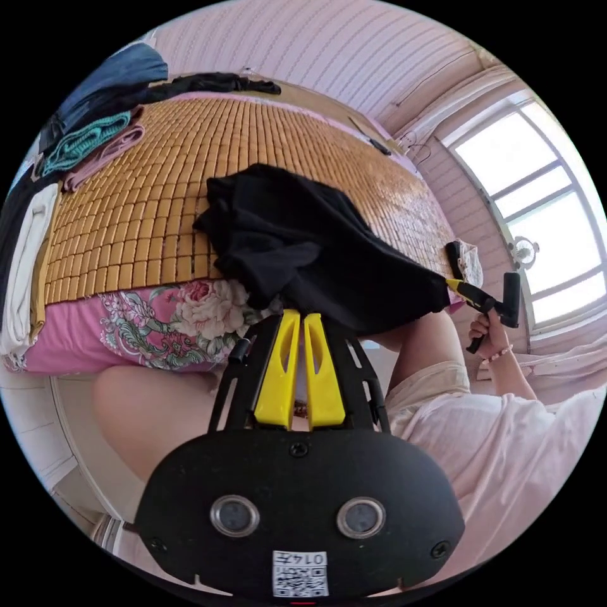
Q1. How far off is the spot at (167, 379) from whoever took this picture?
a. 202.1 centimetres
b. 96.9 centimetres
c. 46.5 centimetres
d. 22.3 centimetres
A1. d. 22.3 centimetres

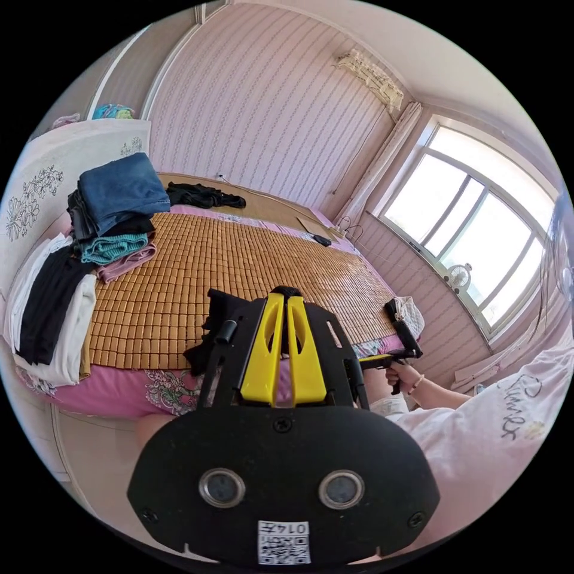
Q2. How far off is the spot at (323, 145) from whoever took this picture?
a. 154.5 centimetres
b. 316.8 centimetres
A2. a. 154.5 centimetres

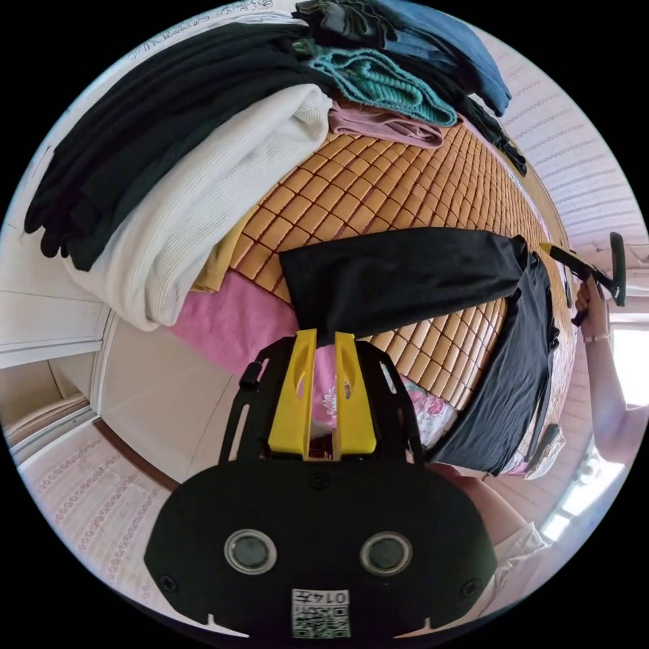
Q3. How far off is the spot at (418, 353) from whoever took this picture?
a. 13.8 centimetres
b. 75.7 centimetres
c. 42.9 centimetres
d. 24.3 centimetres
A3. d. 24.3 centimetres

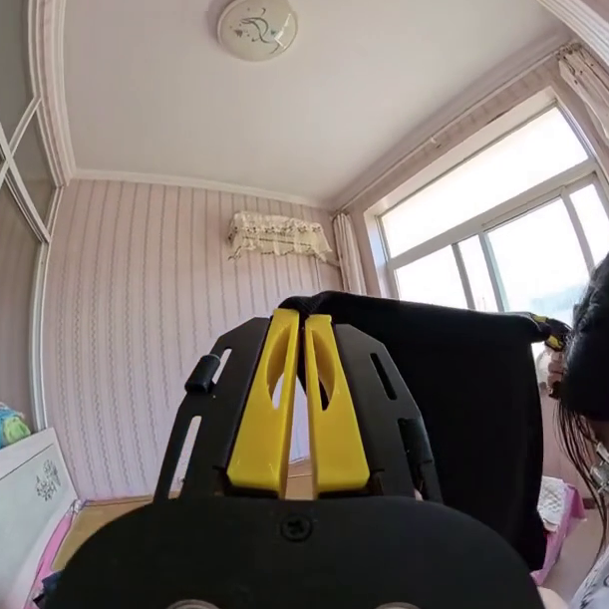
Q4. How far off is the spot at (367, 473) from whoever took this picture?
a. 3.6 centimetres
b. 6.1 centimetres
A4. b. 6.1 centimetres

